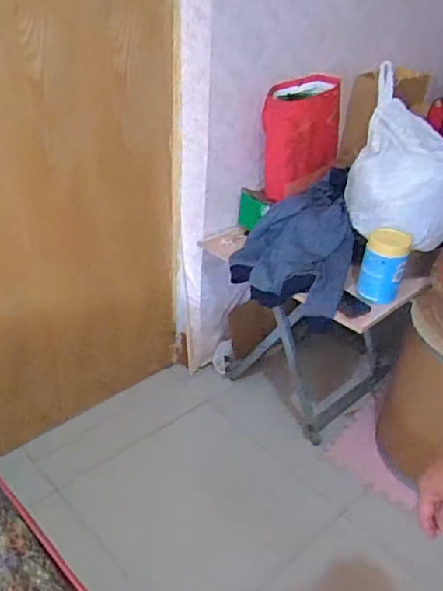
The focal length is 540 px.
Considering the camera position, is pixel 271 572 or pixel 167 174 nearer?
pixel 271 572

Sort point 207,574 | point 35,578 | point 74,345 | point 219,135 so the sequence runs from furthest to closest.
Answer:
point 74,345 > point 219,135 > point 207,574 > point 35,578

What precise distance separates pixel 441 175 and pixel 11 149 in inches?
42.58

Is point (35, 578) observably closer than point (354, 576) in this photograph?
Yes

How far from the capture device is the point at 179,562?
1.40m

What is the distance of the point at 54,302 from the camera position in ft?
5.43

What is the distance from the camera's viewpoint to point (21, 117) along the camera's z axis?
4.394ft

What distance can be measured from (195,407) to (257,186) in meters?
0.77

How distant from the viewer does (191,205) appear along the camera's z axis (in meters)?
1.68

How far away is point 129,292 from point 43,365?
0.37 metres

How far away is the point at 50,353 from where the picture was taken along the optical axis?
5.636 feet

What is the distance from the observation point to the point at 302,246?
1.56 meters

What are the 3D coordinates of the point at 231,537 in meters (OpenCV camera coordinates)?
(0.028, 0.700, 1.487)

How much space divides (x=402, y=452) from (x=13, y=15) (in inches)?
68.36

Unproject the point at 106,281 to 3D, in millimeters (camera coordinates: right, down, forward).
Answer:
(-369, -40, 1716)

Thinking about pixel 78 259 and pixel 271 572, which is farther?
pixel 78 259

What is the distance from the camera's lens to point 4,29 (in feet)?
3.89

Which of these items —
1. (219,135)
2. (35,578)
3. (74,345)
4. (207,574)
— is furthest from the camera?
(74,345)

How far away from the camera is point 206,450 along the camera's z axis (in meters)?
1.72

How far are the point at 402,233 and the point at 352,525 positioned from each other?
2.773ft

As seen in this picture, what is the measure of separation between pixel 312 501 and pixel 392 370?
0.63 metres

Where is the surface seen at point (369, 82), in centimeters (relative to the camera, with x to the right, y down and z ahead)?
(51.5, -73.7, 195.9)

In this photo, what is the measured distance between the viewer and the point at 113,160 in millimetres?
1548
